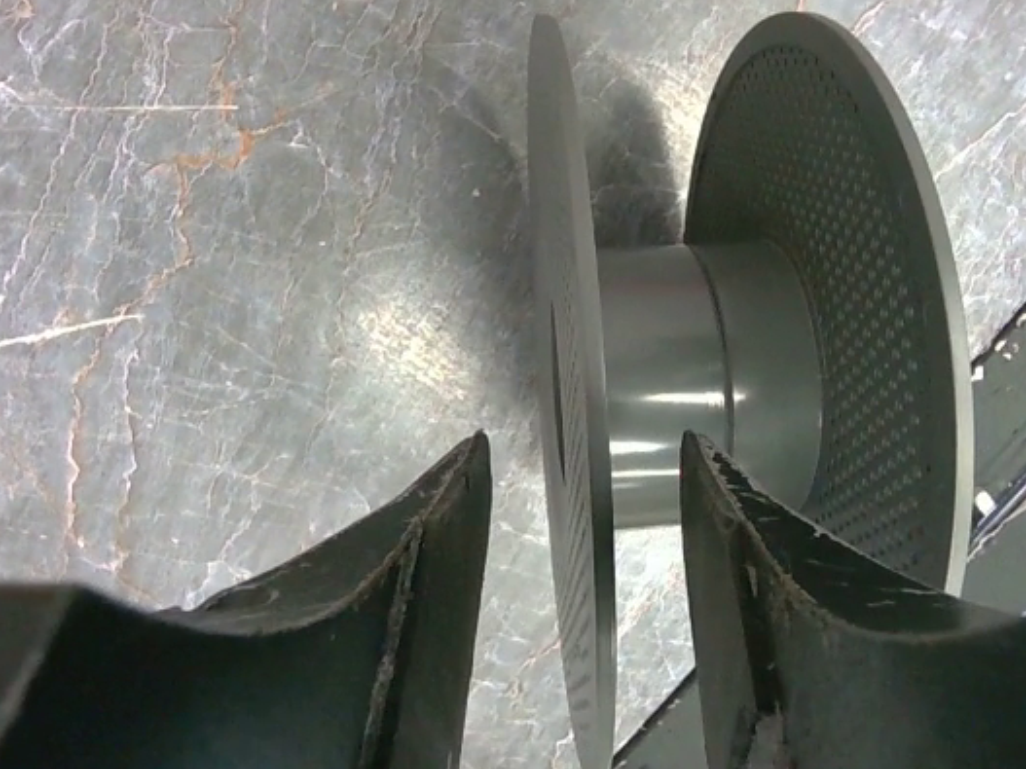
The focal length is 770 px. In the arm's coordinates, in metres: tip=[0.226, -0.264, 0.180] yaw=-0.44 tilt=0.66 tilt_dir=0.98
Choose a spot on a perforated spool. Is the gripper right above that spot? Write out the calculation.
Perforated spool: at (808, 160)
Going straight down, the gripper lands at: (582, 455)
Error right in the image ≈ 0.059 m
Error up in the image ≈ 0.057 m
Image right, in the arm's axes = (cos(yaw), sin(yaw)) = (cos(-0.44), sin(-0.44)) = (0.905, -0.426)
Image up, in the arm's axes = (-sin(yaw), cos(yaw)) = (0.426, 0.905)
Move = error right × image right + error up × image up = 0.059 × (0.905, -0.426) + 0.057 × (0.426, 0.905) = (0.078, 0.026) m
Goal = tip + move = (0.226, -0.264) + (0.078, 0.026) = (0.304, -0.238) m
Length of the move = √(0.078² + 0.026²) = 0.082 m
Lined up (within 0.02 m)? 0.082 ≥ 0.02, so no
